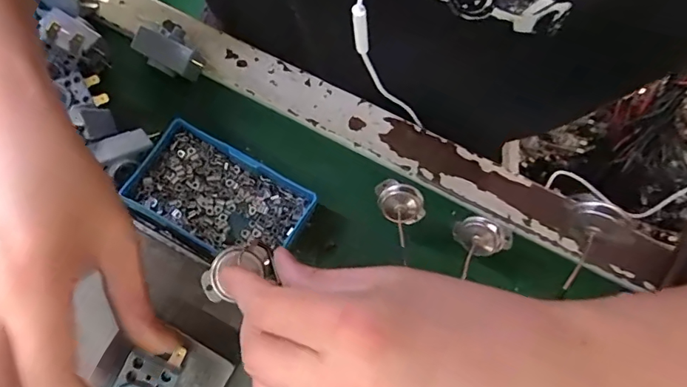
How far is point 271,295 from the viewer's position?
0.599 ft

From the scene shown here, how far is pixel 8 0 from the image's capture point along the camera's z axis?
8.34 inches

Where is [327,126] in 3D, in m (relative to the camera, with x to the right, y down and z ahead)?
(-0.013, -0.049, 0.349)

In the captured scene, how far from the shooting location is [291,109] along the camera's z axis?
35.1cm

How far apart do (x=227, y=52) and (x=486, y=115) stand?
0.235m

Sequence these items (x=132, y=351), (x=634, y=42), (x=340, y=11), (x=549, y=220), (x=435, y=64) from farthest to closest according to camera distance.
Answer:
(x=435, y=64)
(x=634, y=42)
(x=549, y=220)
(x=340, y=11)
(x=132, y=351)

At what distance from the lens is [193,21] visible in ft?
1.185

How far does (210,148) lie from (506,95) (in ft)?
0.874

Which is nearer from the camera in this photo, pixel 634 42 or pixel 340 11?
pixel 340 11

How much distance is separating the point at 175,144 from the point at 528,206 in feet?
0.818

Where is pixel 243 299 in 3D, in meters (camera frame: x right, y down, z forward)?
(-0.042, 0.044, 0.191)

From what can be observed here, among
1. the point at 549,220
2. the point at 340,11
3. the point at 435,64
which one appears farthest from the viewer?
the point at 435,64

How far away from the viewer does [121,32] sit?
35.4 centimetres

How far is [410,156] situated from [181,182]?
165 millimetres

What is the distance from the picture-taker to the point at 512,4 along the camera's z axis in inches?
9.87

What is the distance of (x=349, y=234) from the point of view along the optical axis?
32.9 cm

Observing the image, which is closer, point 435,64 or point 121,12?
point 121,12

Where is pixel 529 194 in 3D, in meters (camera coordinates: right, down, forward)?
(0.126, 0.001, 0.348)

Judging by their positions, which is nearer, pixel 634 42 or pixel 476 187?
pixel 476 187

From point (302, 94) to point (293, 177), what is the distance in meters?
0.063

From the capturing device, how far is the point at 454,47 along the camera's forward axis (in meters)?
0.468

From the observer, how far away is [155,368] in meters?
0.220

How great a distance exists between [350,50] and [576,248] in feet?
0.664
